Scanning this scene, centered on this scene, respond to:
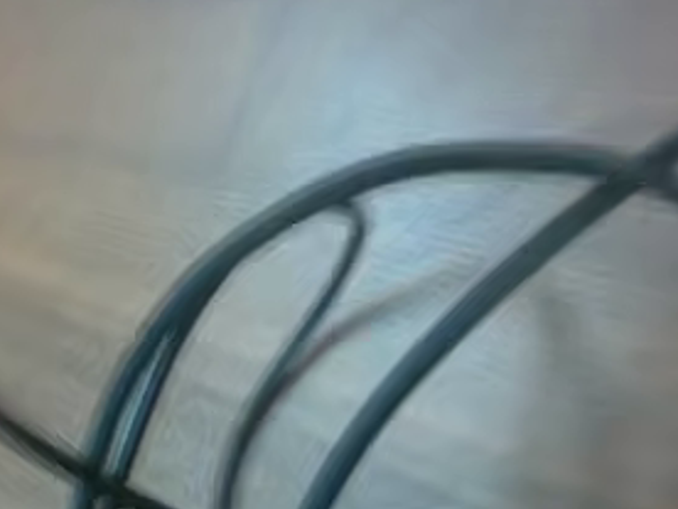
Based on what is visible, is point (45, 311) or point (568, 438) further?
point (45, 311)

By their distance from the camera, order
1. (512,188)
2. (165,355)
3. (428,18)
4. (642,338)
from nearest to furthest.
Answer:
1. (642,338)
2. (512,188)
3. (428,18)
4. (165,355)

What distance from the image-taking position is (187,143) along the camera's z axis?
232mm

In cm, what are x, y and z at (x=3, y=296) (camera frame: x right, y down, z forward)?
(-11.8, 1.4, 26.7)

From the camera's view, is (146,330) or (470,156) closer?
(470,156)

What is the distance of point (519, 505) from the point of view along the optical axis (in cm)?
15.8

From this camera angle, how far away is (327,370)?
188 mm

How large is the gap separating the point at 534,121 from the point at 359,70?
0.158ft

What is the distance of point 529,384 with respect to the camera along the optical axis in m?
0.163

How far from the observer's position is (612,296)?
0.158m

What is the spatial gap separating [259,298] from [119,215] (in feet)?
0.214

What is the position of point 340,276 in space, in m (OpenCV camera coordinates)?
(-0.001, 0.005, 0.192)

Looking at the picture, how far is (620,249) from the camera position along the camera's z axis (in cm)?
16.0

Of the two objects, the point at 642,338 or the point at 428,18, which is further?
the point at 428,18

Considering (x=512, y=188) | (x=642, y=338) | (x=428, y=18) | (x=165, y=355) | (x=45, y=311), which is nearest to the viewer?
(x=642, y=338)

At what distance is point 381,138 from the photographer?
0.195 m

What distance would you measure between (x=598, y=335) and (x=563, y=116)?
45 mm

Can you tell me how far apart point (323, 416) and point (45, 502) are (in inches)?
4.16

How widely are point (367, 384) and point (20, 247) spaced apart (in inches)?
5.88

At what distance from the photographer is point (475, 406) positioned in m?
0.167

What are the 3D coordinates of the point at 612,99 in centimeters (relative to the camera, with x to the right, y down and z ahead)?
(5.2, -3.0, 16.8)

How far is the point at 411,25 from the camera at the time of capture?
0.198 metres
